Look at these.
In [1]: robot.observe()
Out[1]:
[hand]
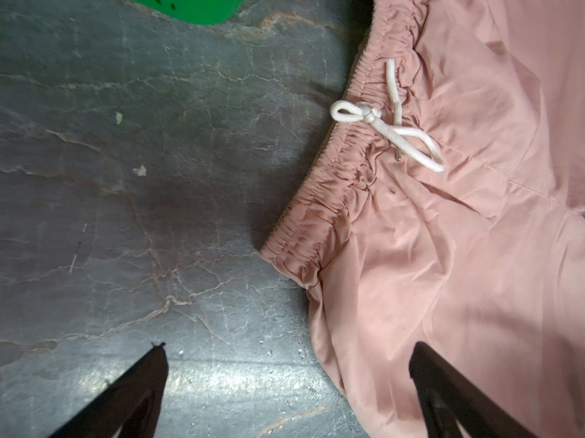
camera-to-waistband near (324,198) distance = 6.2 inches
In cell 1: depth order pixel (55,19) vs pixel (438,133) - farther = pixel (438,133)
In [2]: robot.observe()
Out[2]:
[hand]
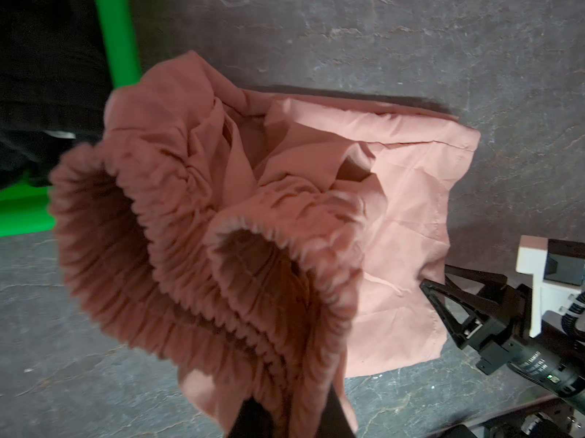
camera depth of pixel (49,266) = 9.5 inches
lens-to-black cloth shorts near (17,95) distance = 5.3 inches
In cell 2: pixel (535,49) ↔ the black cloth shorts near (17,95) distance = 22.2 inches
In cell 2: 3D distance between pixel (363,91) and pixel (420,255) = 8.3 inches
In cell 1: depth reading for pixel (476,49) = 7.4 inches
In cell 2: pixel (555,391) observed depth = 10.2 inches
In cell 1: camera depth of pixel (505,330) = 9.5 inches
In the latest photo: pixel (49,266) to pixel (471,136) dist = 19.8 inches
